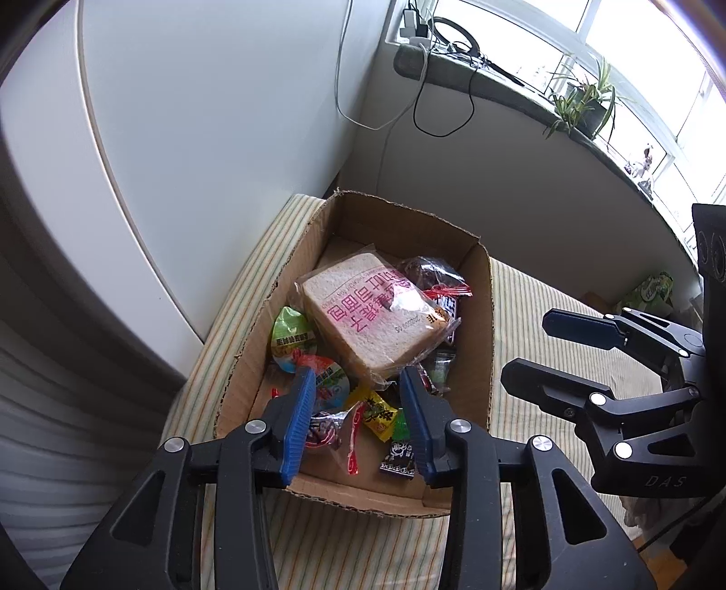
Input: Is the green packet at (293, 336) narrow enough for the jaws at an opening of 7 cm?
Output: yes
Input: Which way in the image, up or down, should the robot move the cardboard box at (351, 222) to put it at the green packet?
Output: down
Input: In camera terms, the target is the bread slice at (364, 306): what left/right, up/down and forward/back move should the cardboard box at (351, 222) make to get there? Report lengths in cm. Use signs: + is left and up and forward.
Output: [-1.1, -9.3, -9.2]
